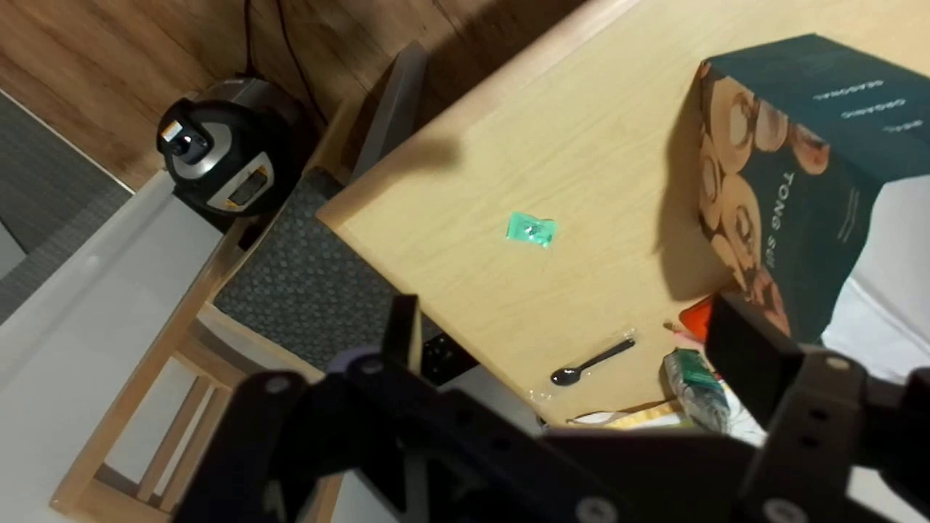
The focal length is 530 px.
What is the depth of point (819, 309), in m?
0.399
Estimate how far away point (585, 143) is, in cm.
58.4
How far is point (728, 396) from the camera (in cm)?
72.4
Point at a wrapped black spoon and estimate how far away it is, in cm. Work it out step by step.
Pixel: (591, 362)
Edges: (553, 383), (635, 341)
Span in pixels = √((635 − 553)² + (383 − 341)²) = 92 px
True span ≈ 13.6 cm
Distance = focal length × true span ÷ span in pixels = 530 × 13.6 ÷ 92 = 78.3 cm
